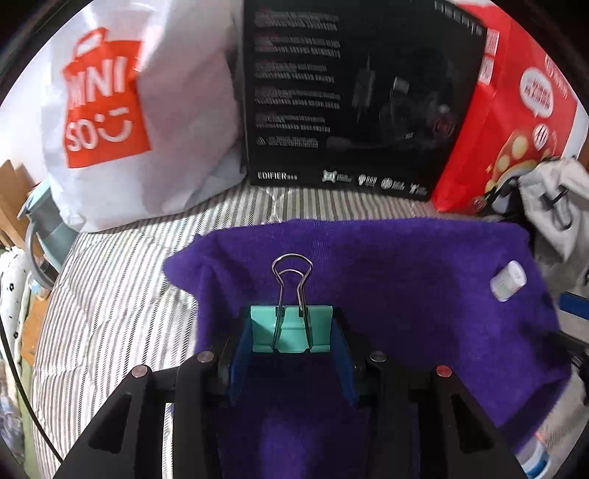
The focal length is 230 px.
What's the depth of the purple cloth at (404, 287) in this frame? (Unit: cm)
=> 15.7
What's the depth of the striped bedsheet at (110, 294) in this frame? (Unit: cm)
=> 15.1
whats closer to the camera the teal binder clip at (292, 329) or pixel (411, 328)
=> teal binder clip at (292, 329)
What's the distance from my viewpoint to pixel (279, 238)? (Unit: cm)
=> 14.6
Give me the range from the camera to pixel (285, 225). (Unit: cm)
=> 14.7
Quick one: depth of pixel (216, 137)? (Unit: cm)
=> 16.5
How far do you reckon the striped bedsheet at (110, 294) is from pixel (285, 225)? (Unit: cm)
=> 16.5
